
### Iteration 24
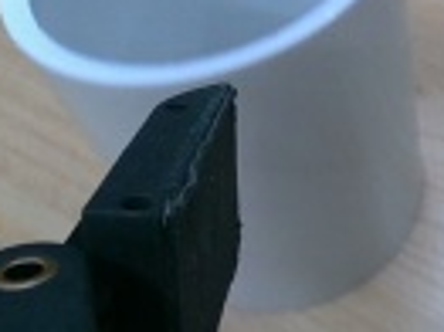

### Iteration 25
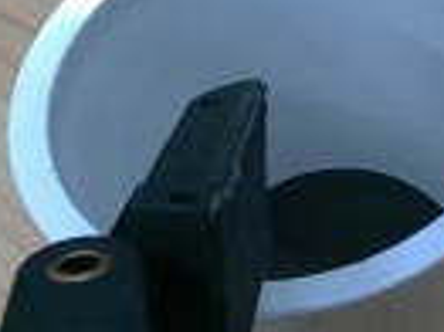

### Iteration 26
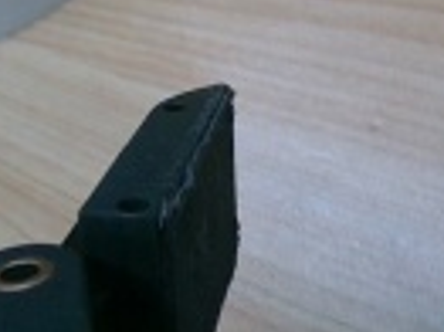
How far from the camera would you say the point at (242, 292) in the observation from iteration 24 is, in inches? ~7.9 inches.
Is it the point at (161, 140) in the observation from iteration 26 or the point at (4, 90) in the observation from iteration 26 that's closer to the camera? The point at (161, 140) in the observation from iteration 26.
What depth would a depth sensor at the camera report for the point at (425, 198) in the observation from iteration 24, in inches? ~8.4 inches.
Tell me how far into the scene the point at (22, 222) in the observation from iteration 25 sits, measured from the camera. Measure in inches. ~9.1 inches.
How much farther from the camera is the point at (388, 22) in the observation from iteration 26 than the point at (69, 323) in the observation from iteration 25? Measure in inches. 3.7 inches.
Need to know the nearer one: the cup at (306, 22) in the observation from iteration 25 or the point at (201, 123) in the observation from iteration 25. The point at (201, 123) in the observation from iteration 25.
